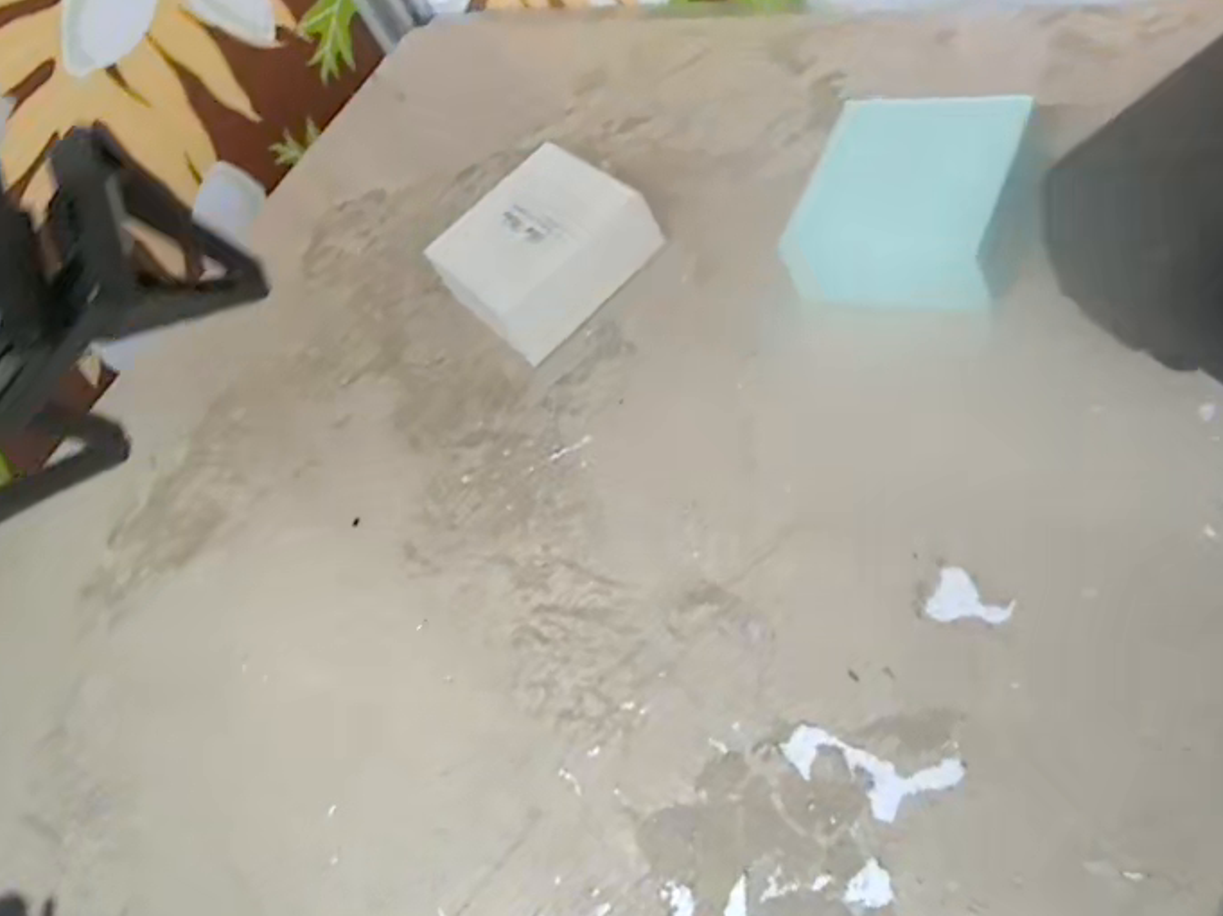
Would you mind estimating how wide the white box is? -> 9.6 cm
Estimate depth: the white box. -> 61.8 cm
